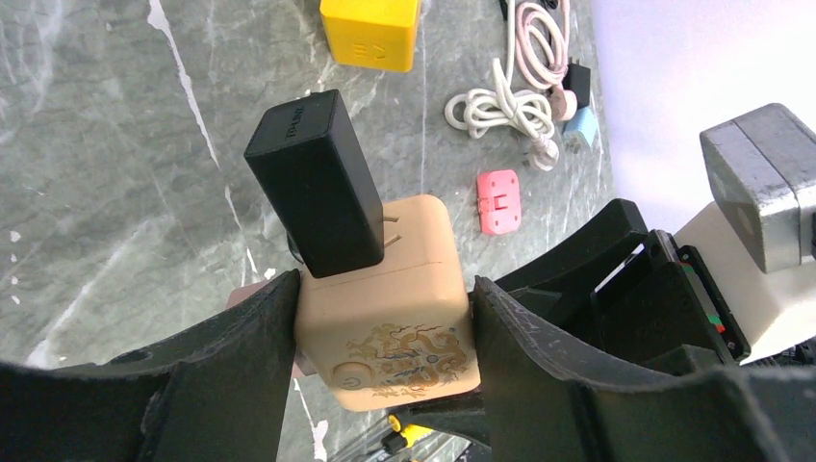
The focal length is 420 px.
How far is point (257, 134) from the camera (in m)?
0.120
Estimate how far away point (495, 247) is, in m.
0.452
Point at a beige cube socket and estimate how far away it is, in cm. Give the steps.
Location: (383, 326)
Edge pixels: (294, 323), (465, 289)
Size in the image = sqrt((465 - 294)^2 + (323 - 289)^2) = 174 px
Actual size: about 5.4 cm
Distance = focal length * actual size / size in the image = 420 * 5.4 / 174 = 13.0 cm
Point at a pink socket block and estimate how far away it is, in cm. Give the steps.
Location: (497, 183)
Edge pixels: (496, 170), (501, 233)
Size in the image = sqrt((501 - 496)^2 + (233 - 170)^2) = 63 px
Actual size: about 6.5 cm
Distance = focal length * actual size / size in the image = 420 * 6.5 / 63 = 43.3 cm
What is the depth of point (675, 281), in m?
0.162
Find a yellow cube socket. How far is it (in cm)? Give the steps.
Location: (369, 26)
Edge pixels: (327, 36), (415, 36)
Size in the image = 415 - 327 = 88 px
Actual size: about 5.9 cm
Distance = focal length * actual size / size in the image = 420 * 5.9 / 88 = 28.2 cm
